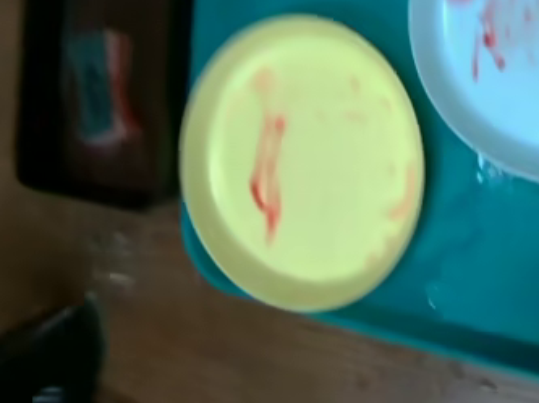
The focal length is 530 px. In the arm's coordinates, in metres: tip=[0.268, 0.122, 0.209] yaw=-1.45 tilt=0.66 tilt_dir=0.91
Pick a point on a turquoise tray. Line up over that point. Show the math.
Turquoise tray: pixel (525, 246)
Going straight down, the gripper lands at: (530, 201)
Offset right in the picture ≈ -0.002 m
Offset up in the picture ≈ -0.025 m
Picture right, in the arm's axes = (cos(yaw), sin(yaw)) = (cos(-1.45), sin(-1.45)) = (0.121, -0.993)
Picture up, in the arm's axes = (-sin(yaw), cos(yaw)) = (0.993, 0.121)
Move = offset right × picture right + offset up × picture up = -0.002 × (0.121, -0.993) + (-0.025) × (0.993, 0.121) = (-0.025, -0.001) m
New position = tip + move = (0.268, 0.122) + (-0.025, -0.001) = (0.243, 0.121) m
Length of the move = √((-0.025)² + (-0.001)²) = 0.025 m
Already lined up (within 0.02 m)? 0.025 ≥ 0.02, so no
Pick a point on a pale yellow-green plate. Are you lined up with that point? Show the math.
Pale yellow-green plate: pixel (301, 141)
Going straight down, the gripper lands at: (530, 201)
Offset right in the picture ≈ -0.146 m
Offset up in the picture ≈ 0.031 m
Picture right, in the arm's axes = (cos(yaw), sin(yaw)) = (cos(-1.45), sin(-1.45)) = (0.121, -0.993)
Picture up, in the arm's axes = (-sin(yaw), cos(yaw)) = (0.993, 0.121)
Move = offset right × picture right + offset up × picture up = -0.146 × (0.121, -0.993) + 0.031 × (0.993, 0.121) = (0.013, 0.149) m
New position = tip + move = (0.268, 0.122) + (0.013, 0.149) = (0.281, 0.271) m
Length of the move = √(0.013² + 0.149²) = 0.150 m
Lined up (within 0.02 m)? 0.150 ≥ 0.02, so no
